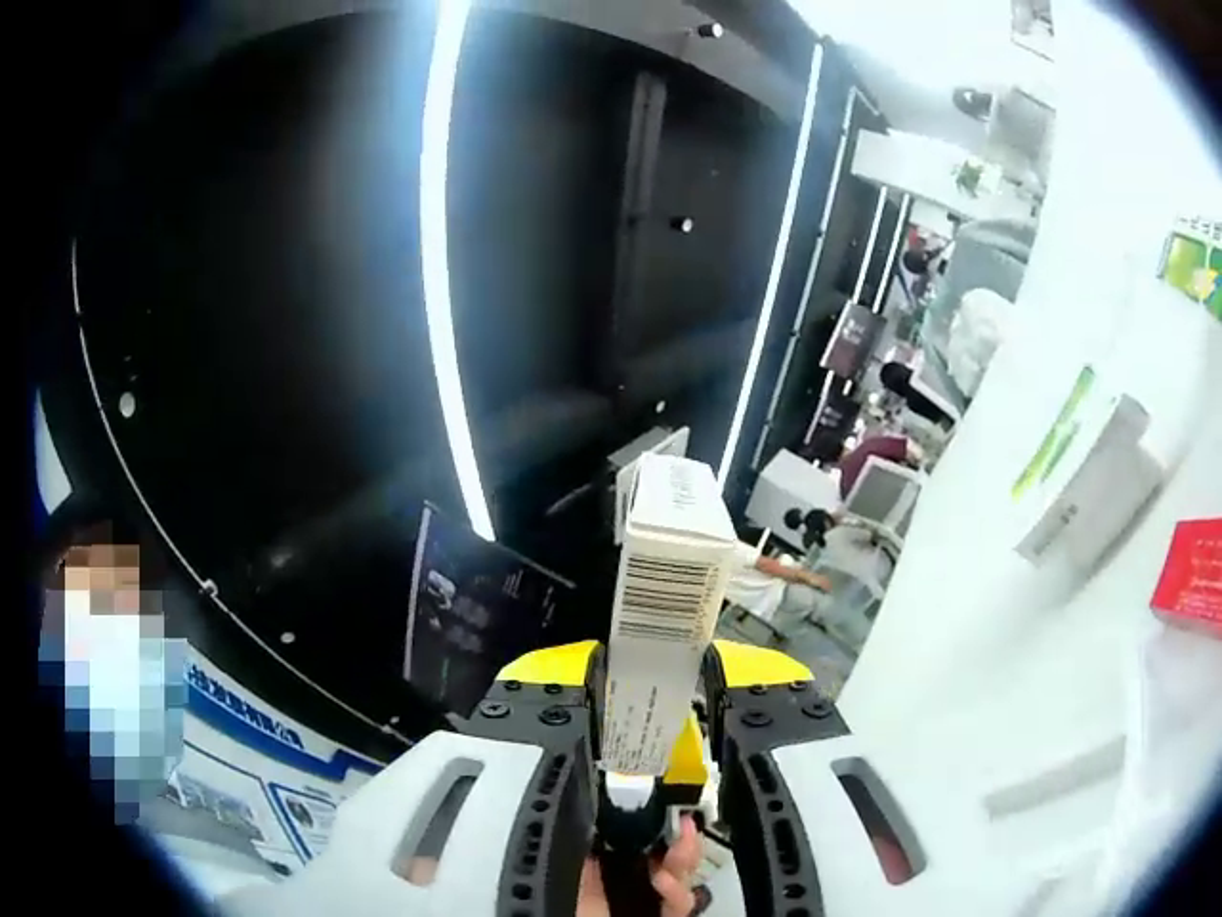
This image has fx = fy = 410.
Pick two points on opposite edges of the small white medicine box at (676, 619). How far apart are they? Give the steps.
Real size ≈ 2.7 cm
Edges: (613, 608), (715, 626)
Size in the image = √((715 - 613)² + (626 - 608)²) = 104 px
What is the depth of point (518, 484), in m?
2.890
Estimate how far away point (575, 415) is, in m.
3.010
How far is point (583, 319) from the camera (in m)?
2.643
